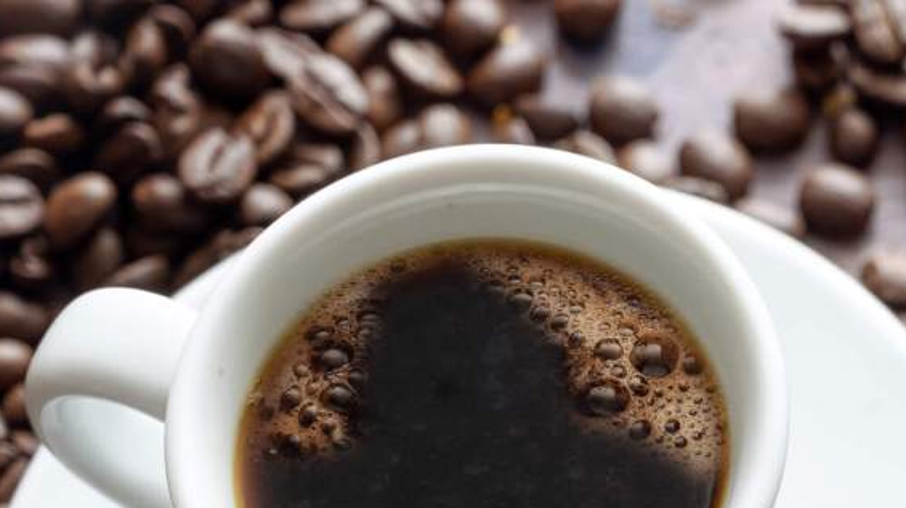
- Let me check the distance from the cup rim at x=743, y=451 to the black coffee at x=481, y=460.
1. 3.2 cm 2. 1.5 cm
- 1
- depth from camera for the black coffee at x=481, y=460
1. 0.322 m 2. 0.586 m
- 1
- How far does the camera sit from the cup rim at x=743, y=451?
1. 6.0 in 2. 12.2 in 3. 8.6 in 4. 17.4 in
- 2
